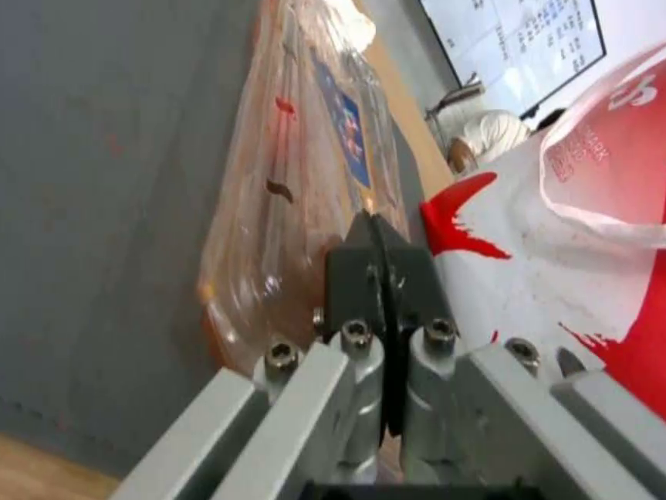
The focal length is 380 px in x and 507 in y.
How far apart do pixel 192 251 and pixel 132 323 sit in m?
0.03

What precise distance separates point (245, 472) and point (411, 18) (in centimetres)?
313.7

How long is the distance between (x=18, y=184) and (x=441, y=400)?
0.361 ft

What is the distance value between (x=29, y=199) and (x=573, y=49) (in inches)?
131.72

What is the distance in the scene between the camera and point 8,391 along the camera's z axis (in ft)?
0.26

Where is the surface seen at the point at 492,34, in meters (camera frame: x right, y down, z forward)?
(1.205, -1.218, 2.765)

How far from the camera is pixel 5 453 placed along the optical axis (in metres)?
0.07

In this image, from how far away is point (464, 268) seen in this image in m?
0.34

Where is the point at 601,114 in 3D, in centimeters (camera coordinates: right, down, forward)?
(20.5, -7.7, 27.9)

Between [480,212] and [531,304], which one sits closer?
[531,304]

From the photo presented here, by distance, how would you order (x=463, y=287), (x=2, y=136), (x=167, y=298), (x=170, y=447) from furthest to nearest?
(x=463, y=287) > (x=167, y=298) > (x=2, y=136) > (x=170, y=447)

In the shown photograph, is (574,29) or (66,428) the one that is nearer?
(66,428)

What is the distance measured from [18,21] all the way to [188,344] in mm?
84

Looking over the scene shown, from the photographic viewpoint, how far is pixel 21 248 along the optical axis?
3.45 inches

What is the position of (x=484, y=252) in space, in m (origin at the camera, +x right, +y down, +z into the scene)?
(0.132, 0.001, 0.324)

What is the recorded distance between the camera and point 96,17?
0.423 feet

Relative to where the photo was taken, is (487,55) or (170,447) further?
(487,55)

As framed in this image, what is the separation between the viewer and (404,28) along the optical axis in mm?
2867

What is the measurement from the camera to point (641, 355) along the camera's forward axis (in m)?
0.22

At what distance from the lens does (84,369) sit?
90 mm

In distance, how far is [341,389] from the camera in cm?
8.0

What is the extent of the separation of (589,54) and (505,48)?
1.985ft

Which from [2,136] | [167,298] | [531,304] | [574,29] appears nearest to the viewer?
[2,136]
